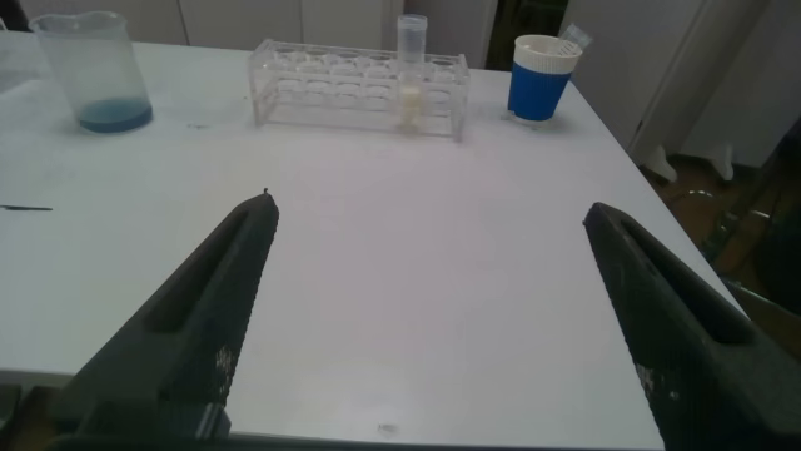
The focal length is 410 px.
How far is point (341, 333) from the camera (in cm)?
26.6
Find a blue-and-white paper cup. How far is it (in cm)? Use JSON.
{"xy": [541, 69], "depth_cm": 46.2}
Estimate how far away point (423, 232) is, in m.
0.347
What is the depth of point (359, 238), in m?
0.336
